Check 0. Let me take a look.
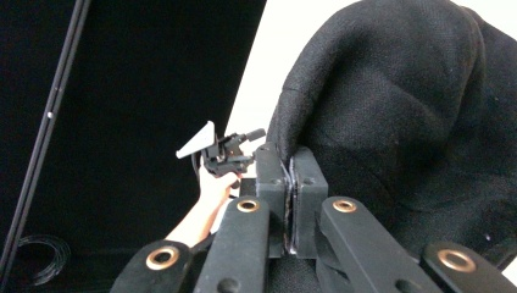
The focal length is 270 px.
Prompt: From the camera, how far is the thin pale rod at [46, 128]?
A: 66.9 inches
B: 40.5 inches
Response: B

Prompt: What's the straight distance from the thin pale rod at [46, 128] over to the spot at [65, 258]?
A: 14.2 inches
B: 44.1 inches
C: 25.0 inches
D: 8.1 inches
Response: C

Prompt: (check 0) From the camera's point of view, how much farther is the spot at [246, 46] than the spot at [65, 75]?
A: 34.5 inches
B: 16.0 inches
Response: B

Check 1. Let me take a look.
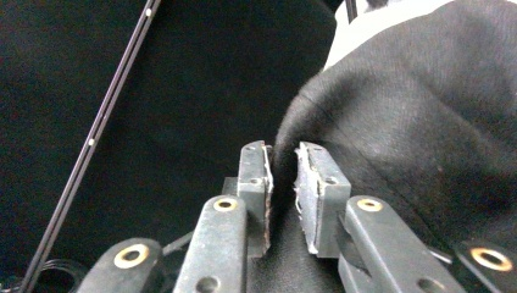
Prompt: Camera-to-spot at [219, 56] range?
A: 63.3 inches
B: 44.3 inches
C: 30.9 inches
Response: B

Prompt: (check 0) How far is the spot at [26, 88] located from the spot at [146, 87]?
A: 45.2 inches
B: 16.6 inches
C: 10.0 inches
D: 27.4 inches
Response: B

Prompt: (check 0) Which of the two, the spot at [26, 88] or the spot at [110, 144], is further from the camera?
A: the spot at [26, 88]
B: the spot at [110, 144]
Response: B

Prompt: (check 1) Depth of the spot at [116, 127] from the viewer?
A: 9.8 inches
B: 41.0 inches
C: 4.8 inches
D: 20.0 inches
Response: B

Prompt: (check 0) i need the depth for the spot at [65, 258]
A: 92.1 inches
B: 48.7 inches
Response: B

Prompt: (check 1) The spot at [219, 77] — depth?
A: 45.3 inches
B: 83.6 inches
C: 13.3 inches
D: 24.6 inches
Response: A

